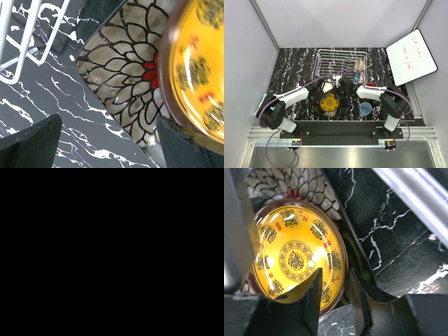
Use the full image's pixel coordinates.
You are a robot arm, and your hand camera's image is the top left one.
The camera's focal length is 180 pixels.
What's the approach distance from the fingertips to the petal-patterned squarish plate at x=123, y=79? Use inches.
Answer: roughly 1.0 in
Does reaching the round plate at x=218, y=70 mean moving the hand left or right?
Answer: right
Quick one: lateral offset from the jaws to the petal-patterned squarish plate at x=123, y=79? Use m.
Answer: right by 0.012 m
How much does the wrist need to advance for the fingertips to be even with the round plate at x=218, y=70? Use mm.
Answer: roughly 6 mm
